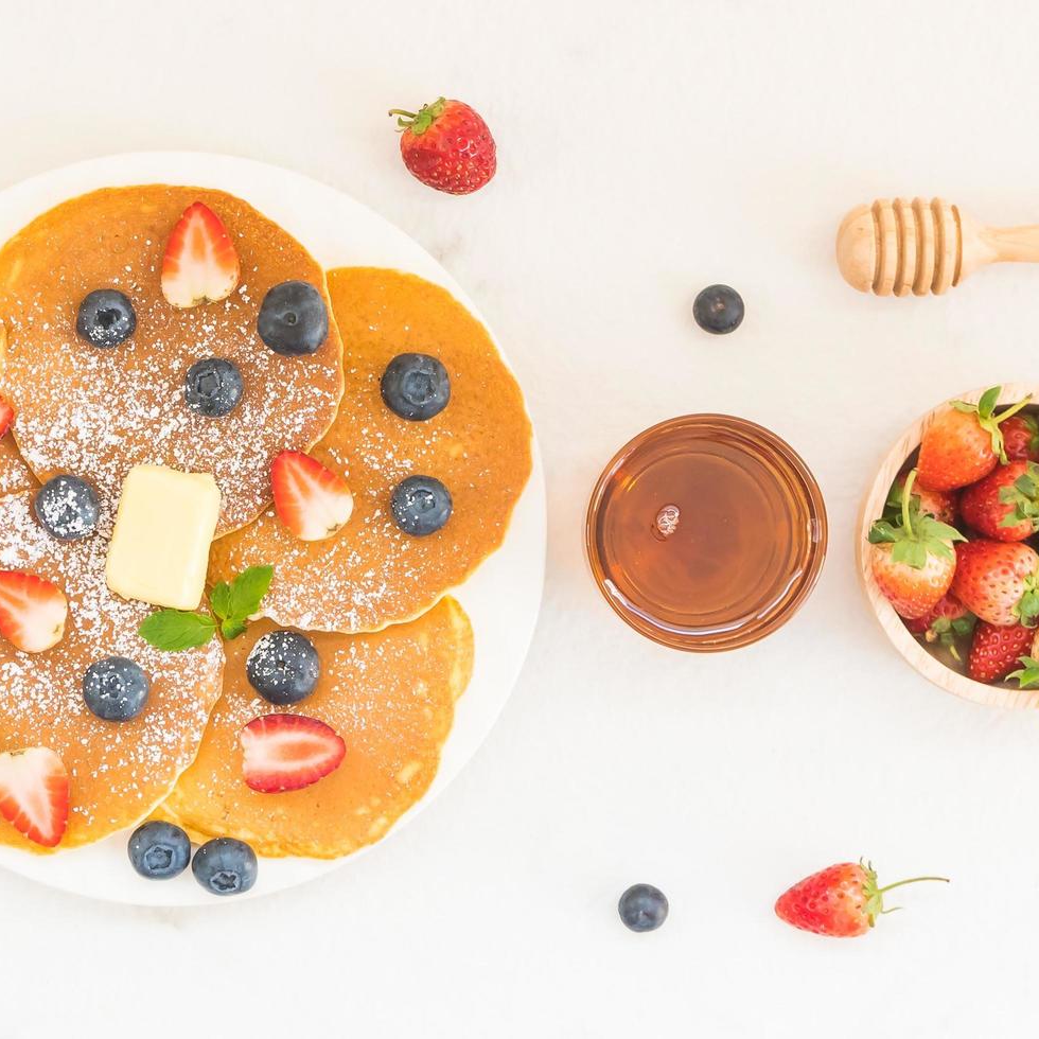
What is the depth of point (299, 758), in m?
0.99
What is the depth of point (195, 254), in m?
0.99
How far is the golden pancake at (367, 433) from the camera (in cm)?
99.8
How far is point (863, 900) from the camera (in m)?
1.02
